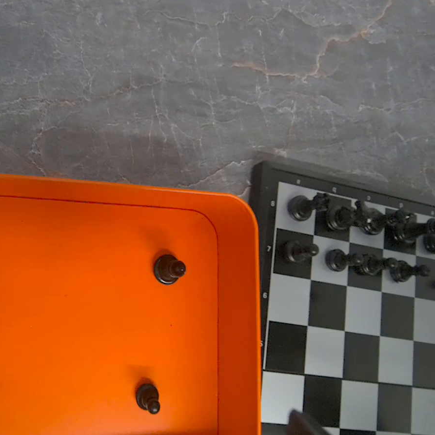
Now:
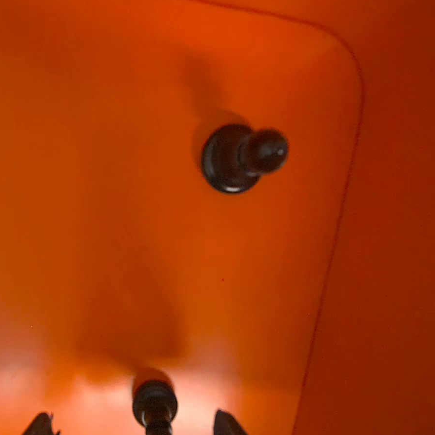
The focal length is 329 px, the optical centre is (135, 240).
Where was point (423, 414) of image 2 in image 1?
[248, 359]
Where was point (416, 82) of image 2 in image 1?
[229, 235]
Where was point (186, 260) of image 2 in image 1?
[152, 318]
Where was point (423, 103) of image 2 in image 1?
[231, 243]
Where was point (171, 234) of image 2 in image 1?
[144, 307]
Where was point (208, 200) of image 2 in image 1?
[159, 289]
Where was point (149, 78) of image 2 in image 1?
[127, 239]
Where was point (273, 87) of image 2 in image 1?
[179, 236]
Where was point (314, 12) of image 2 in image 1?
[190, 208]
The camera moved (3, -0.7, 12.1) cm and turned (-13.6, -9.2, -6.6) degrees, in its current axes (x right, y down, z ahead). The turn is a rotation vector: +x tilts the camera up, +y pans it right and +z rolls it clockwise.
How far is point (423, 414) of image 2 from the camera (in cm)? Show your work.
Match in image 1: (248, 359)
Lens distortion: small, but non-square pixels can throw off triangulation
Estimated depth ≈ 7.2 cm
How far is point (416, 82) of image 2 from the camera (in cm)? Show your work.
Match in image 1: (229, 235)
Lens distortion: small, but non-square pixels can throw off triangulation
Estimated depth ≈ 8.4 cm
